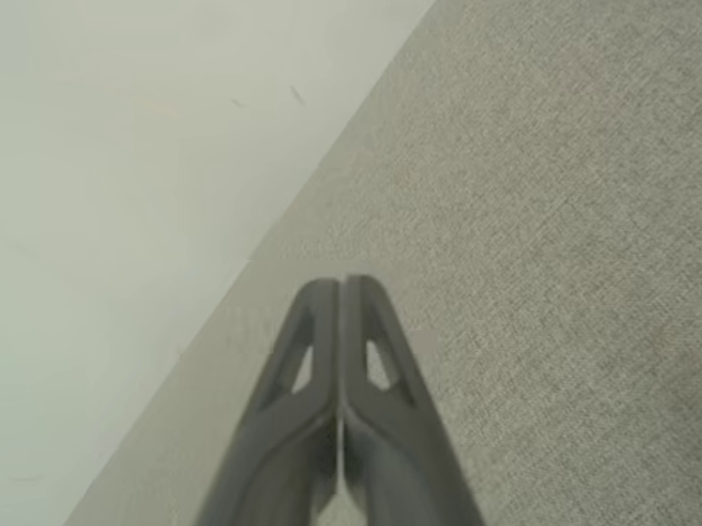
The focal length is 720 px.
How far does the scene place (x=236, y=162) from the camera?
2.112ft

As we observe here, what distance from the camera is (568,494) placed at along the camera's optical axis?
0.601ft

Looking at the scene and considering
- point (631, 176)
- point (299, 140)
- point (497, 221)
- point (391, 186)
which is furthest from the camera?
point (299, 140)

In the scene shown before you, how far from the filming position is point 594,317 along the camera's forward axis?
207mm

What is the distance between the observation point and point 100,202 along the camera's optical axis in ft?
2.143

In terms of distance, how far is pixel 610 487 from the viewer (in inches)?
6.85

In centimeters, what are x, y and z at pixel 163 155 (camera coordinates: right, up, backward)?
(-16.4, 9.4, -63.7)

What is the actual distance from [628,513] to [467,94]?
0.250 meters

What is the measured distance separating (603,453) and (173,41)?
0.515 m

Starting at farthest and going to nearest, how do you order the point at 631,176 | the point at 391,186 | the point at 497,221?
the point at 391,186 > the point at 497,221 > the point at 631,176

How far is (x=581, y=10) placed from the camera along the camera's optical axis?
0.306 meters

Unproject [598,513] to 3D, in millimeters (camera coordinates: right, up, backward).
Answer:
(60, -61, -173)

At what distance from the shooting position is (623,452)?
0.176m

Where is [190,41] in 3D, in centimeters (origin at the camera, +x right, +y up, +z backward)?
(-13.0, 18.0, -59.4)

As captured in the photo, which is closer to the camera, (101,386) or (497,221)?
(497,221)

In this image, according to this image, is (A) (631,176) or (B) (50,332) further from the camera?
(B) (50,332)

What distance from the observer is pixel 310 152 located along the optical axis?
644 mm

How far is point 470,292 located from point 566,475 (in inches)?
3.78

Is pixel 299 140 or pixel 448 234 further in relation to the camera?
pixel 299 140

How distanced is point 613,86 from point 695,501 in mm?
154

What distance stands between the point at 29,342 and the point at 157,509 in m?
0.357

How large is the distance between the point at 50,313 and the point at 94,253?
0.081 meters

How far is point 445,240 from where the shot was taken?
31.0cm
